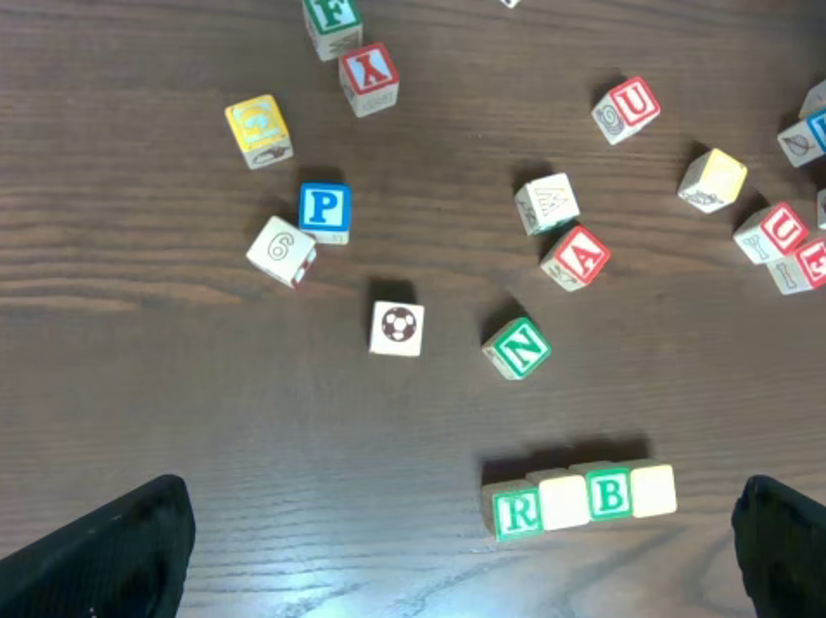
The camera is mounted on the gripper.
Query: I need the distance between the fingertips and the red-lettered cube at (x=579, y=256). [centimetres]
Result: 29 cm
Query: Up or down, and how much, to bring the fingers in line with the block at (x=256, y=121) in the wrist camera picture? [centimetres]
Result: 3 cm up
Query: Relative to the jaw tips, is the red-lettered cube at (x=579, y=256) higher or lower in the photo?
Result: higher
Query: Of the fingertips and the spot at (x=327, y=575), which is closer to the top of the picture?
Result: the fingertips
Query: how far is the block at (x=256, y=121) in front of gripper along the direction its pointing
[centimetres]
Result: 28 cm
